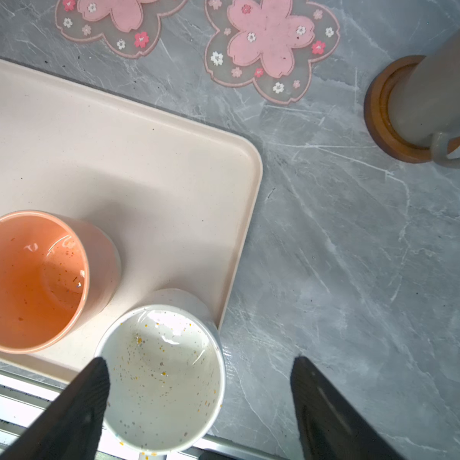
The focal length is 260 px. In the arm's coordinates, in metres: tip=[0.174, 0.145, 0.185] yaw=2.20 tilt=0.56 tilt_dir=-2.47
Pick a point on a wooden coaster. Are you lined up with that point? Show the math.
Wooden coaster: pixel (376, 115)
Going straight down, the gripper lands at: (199, 313)
Offset right in the picture ≈ 0.187 m
Offset up in the picture ≈ 0.172 m
Picture right, in the arm's axes = (cos(yaw), sin(yaw)) = (cos(2.20), sin(2.20)) = (-0.589, 0.808)
Picture up, in the arm's axes = (-sin(yaw), cos(yaw)) = (-0.808, -0.589)
Move = offset right × picture right + offset up × picture up = 0.187 × (-0.589, 0.808) + 0.172 × (-0.808, -0.589) = (-0.249, 0.050) m
New position = tip + move = (0.174, 0.145) + (-0.249, 0.050) = (-0.075, 0.195) m
Length of the move = √((-0.249)² + 0.050²) = 0.254 m
Lined up (within 0.02 m)? 0.254 ≥ 0.02, so no
